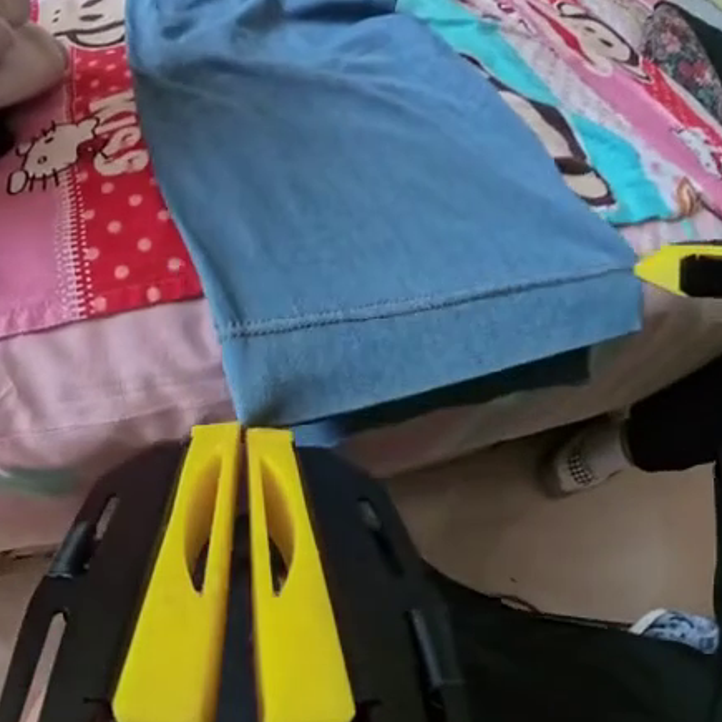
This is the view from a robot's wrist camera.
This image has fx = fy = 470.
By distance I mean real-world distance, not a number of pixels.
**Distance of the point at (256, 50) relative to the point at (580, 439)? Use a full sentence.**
The Euclidean distance from the point at (580, 439) to the point at (256, 50) measures 92.9cm.

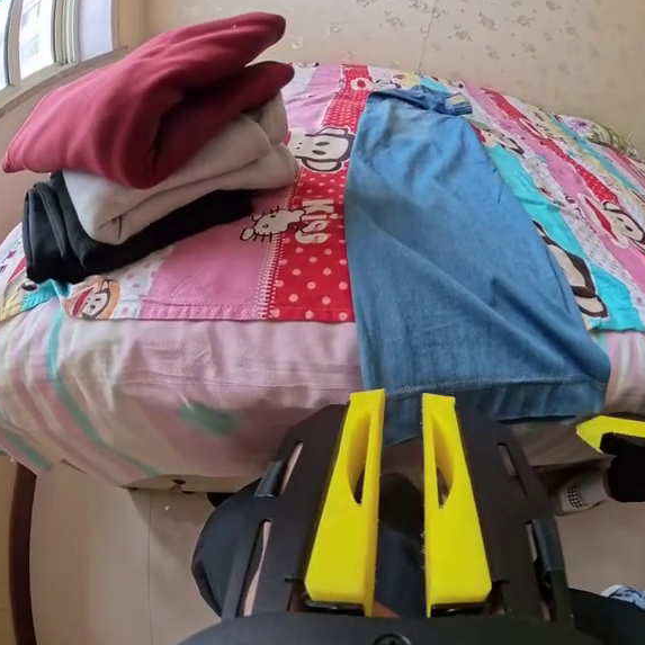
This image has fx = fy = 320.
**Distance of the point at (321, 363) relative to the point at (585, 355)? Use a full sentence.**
The Euclidean distance from the point at (585, 355) to the point at (321, 363) measures 28.1cm.

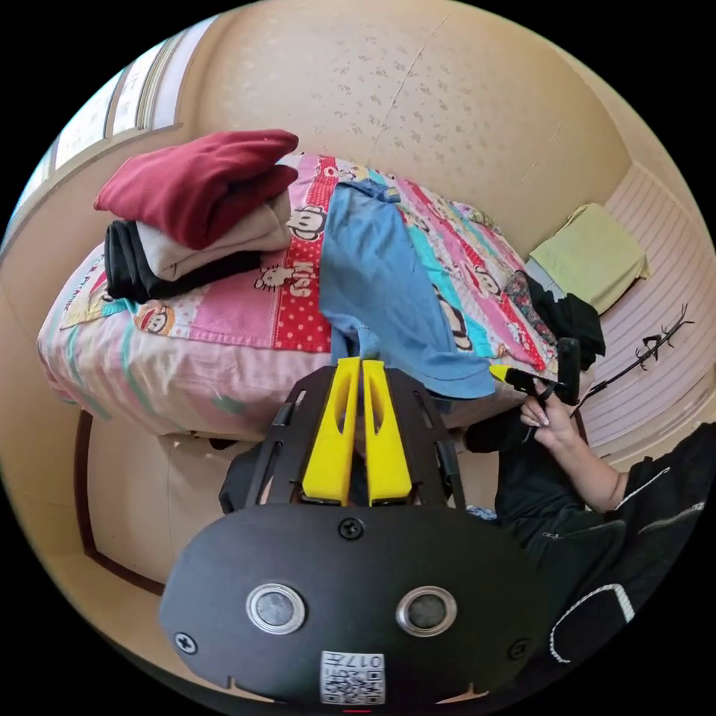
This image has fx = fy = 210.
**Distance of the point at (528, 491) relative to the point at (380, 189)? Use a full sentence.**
The Euclidean distance from the point at (380, 189) to the point at (528, 491) measures 115.1cm.

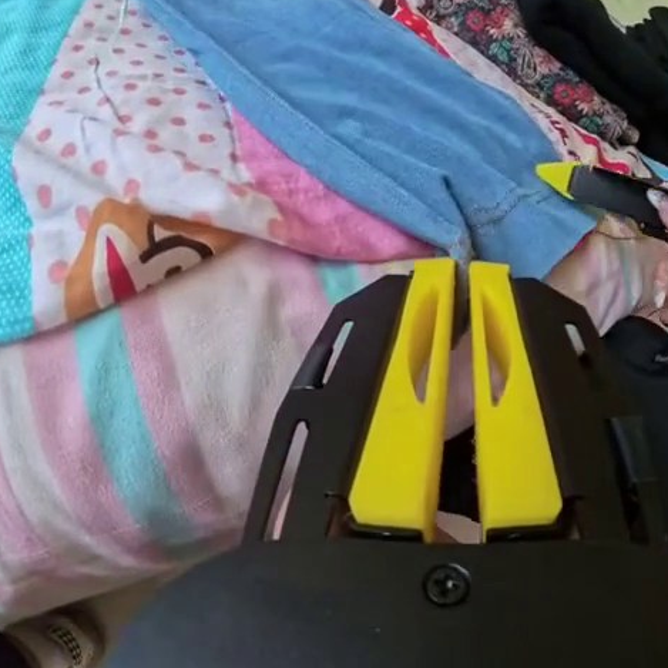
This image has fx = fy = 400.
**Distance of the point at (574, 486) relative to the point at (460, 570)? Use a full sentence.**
The Euclidean distance from the point at (460, 570) to the point at (574, 486) measures 2.6cm.

